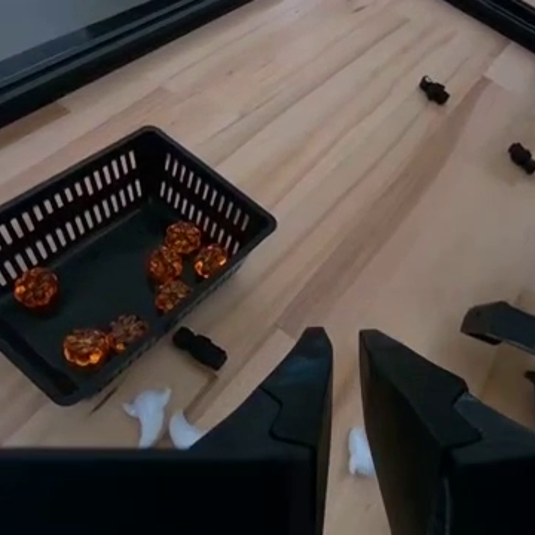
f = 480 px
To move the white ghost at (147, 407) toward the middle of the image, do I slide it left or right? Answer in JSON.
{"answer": "right"}
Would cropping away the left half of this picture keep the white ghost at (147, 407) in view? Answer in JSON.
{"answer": "no"}
